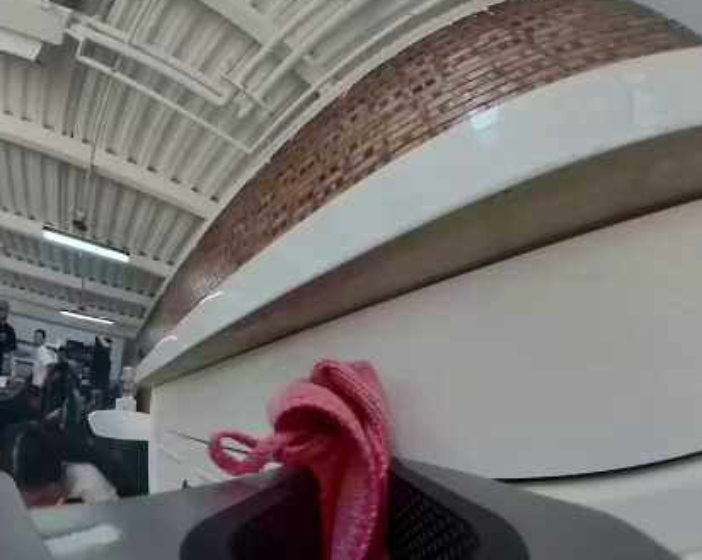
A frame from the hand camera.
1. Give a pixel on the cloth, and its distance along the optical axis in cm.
(334,467), 8.5 centimeters
